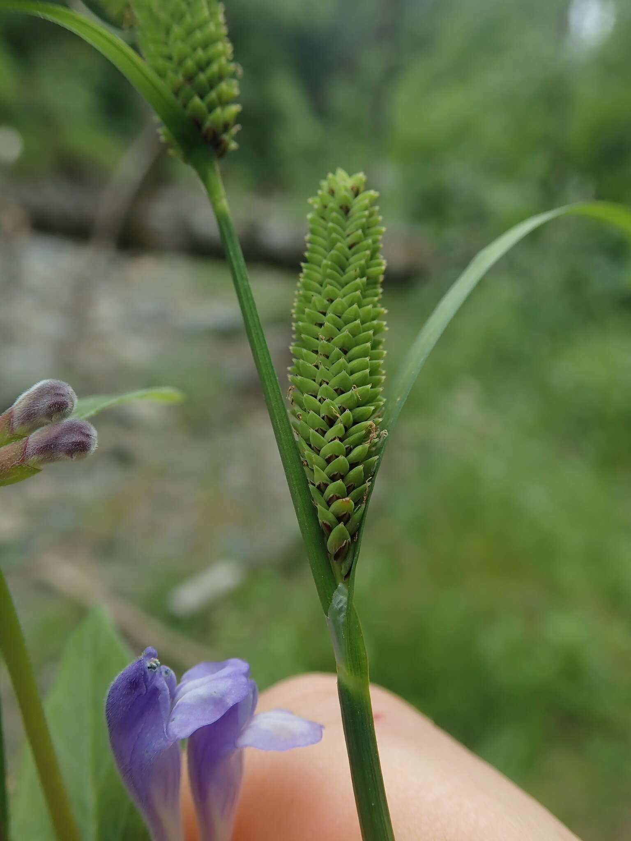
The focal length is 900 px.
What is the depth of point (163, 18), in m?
0.060
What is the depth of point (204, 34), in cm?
6.0
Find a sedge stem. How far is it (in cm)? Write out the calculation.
Pixel: (268, 381)
Edge pixels: (204, 149), (325, 610)
Size in pixels = sqrt((325 - 204)**2 + (610 - 149)**2) = 477 px
Real size ~ 3.0 cm
Depth = focal length * real size / size in pixels = 900 * 3.0 / 477 = 5.7 cm
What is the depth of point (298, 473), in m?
0.056
